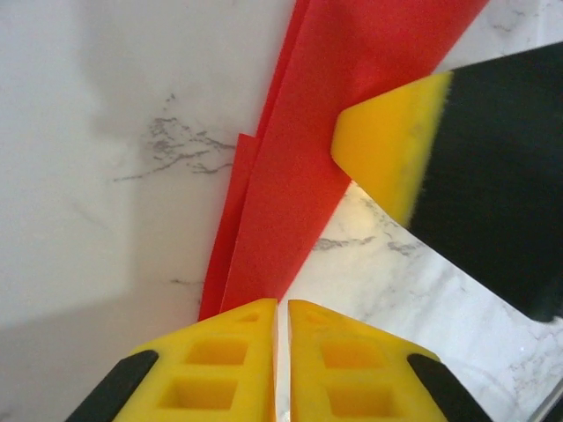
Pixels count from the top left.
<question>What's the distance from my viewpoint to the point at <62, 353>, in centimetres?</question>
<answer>7.5cm from the camera.</answer>
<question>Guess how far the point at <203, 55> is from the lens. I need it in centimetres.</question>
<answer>The depth is 8.0cm.</answer>
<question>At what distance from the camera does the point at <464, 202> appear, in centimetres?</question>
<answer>It's 7.3cm away.</answer>
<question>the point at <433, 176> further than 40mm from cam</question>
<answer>yes</answer>
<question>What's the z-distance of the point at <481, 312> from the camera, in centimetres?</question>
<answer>It's about 20.1cm away.</answer>
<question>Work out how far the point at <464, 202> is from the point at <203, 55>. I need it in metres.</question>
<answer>They're about 0.067m apart.</answer>
